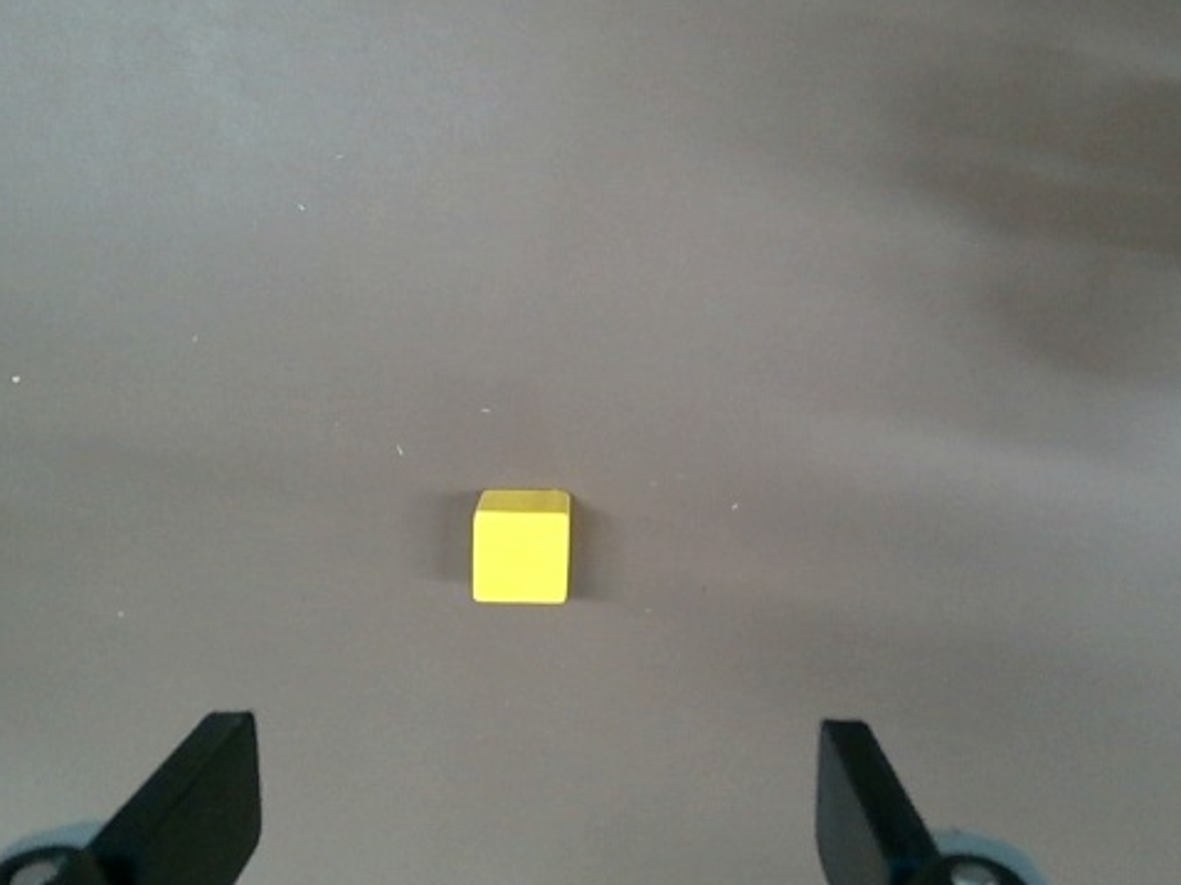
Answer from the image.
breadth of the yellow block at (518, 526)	4.9 cm
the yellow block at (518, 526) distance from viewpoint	49.7 cm
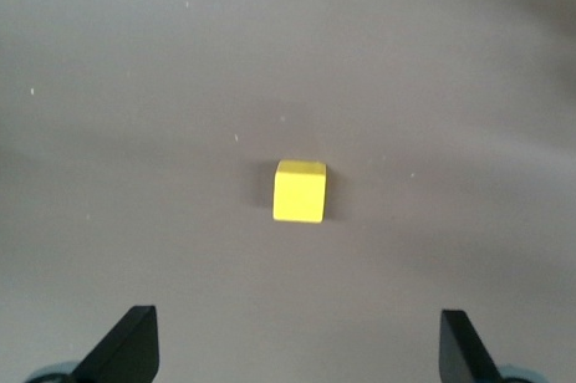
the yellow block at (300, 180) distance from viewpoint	47.3 cm
